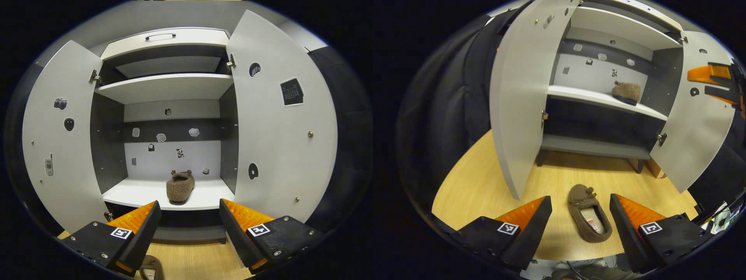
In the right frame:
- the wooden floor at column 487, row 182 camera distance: 15 in
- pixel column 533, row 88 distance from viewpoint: 9 in
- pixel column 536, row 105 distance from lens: 11 in
